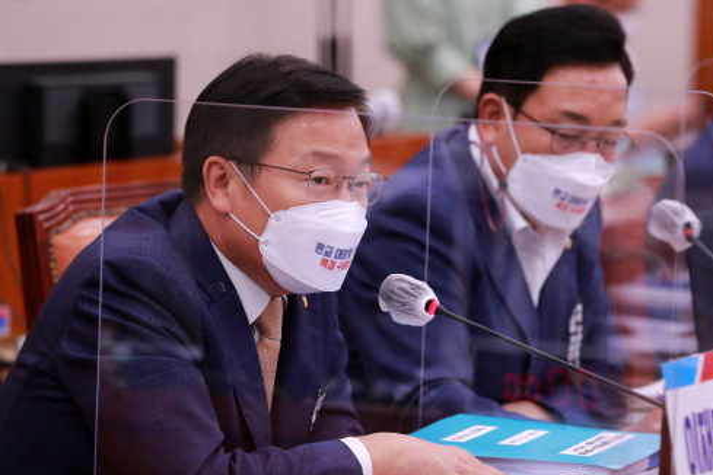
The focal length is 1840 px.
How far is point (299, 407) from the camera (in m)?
1.888
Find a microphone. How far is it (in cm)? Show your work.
Pixel: (426, 306)
Edges: (379, 289), (662, 405)
Size in the image = sqrt((662 - 379)^2 + (405 - 289)^2) = 306 px
Actual size: about 31.9 cm
Distance = focal length * actual size / size in the image = 1840 * 31.9 / 306 = 191.8 cm
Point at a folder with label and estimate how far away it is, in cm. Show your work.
Pixel: (547, 449)
Edges: (416, 432), (655, 461)
Size in the image = sqrt((655 - 416)^2 + (461 - 432)^2) = 241 px
Actual size: about 24.8 cm
Distance = focal length * actual size / size in the image = 1840 * 24.8 / 241 = 189.3 cm
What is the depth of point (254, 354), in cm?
183.9
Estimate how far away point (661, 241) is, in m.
2.025
